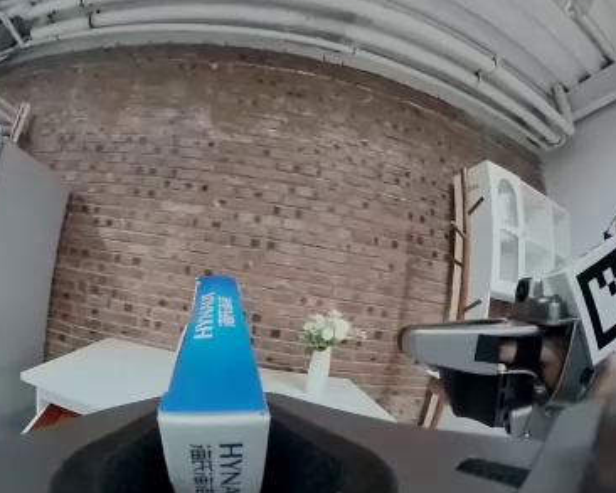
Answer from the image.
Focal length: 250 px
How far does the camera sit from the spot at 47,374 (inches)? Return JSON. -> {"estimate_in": 17.0}
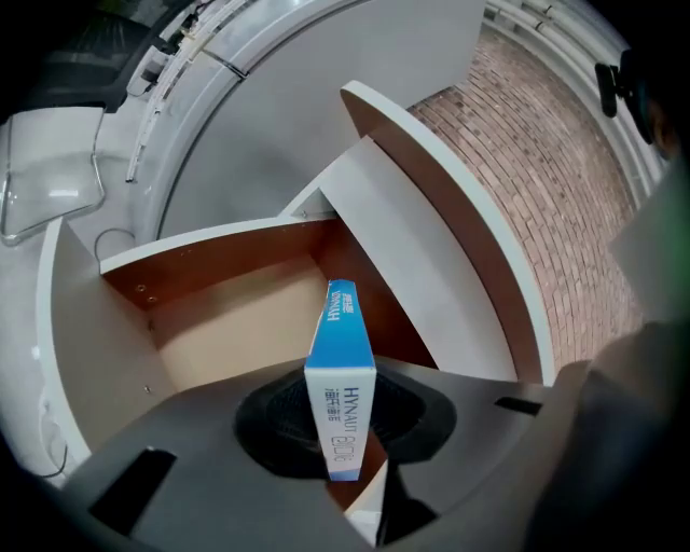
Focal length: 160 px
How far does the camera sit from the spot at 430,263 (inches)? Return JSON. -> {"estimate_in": 4.7}
